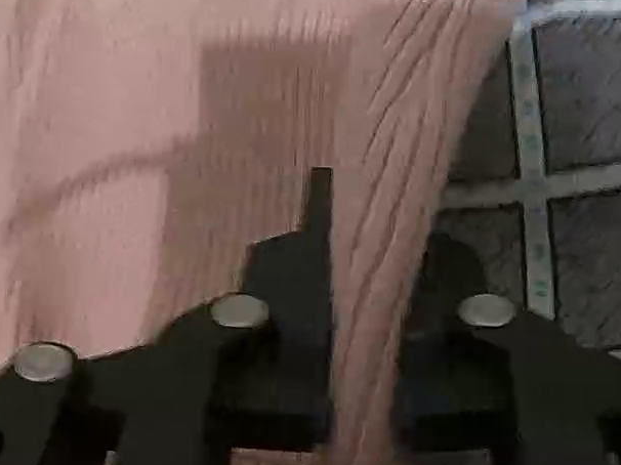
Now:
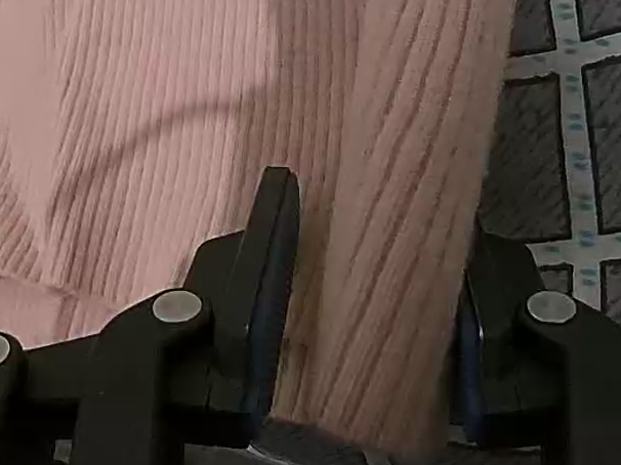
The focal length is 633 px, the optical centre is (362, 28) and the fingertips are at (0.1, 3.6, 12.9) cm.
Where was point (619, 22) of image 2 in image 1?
[585, 157]
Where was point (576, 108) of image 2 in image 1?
[539, 238]
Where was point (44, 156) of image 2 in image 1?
out of view
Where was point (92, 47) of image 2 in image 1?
[48, 133]
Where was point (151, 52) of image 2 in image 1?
[107, 150]
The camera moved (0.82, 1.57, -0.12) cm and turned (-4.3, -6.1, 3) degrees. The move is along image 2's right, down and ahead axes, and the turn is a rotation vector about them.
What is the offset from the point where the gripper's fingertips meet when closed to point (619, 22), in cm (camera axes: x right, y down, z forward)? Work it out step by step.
Same point in image 1: (585, 157)
Lens distortion: too large to triangulate
Estimated depth: about 12.1 cm
Right of the camera: about 5.2 cm
Down from the camera: about -0.1 cm
From the fingertips = (right, down, depth) - fingertips = (5.2, -0.1, 12.1) - (0.1, 3.6, 12.9) = (5.1, -3.7, -0.8) cm
If I closed now, would that point be between the fingertips? no
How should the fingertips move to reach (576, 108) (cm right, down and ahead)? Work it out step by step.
Same point in image 1: (539, 238)
Lens distortion: too large to triangulate
Estimated depth: about 12.0 cm
Right of the camera: about 4.3 cm
Down from the camera: about 1.6 cm
From the fingertips = (right, down, depth) - fingertips = (4.3, 1.6, 12.0) - (0.1, 3.6, 12.9) = (4.2, -2.0, -0.9) cm
If I closed now, would that point be between the fingertips? no
